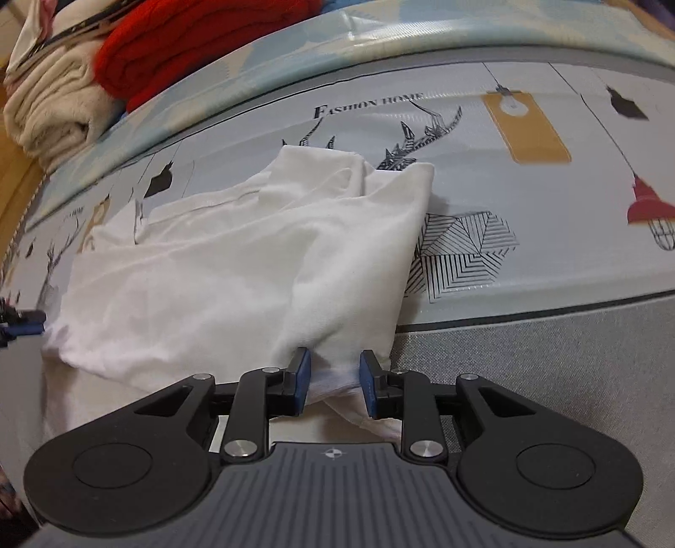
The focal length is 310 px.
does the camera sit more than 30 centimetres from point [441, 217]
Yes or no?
No.
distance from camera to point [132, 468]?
4 centimetres.
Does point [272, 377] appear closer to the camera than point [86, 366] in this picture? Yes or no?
Yes.
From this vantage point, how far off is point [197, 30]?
48 centimetres.
